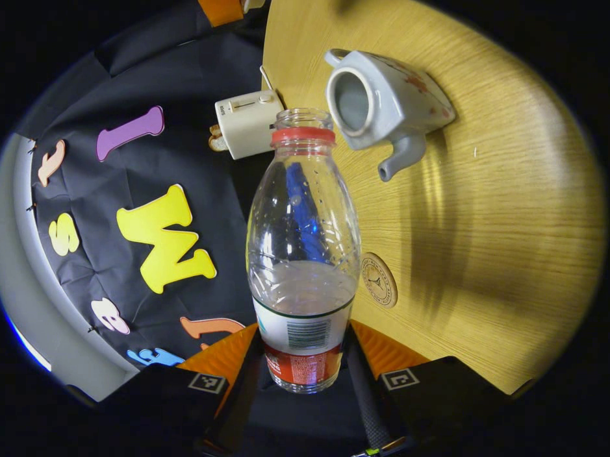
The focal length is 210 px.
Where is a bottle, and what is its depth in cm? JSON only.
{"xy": [302, 232], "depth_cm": 8.8}
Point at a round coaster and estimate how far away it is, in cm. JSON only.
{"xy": [377, 276], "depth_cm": 33.3}
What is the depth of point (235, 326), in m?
0.648
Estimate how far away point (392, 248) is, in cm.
26.3
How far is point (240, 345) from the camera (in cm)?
10.4
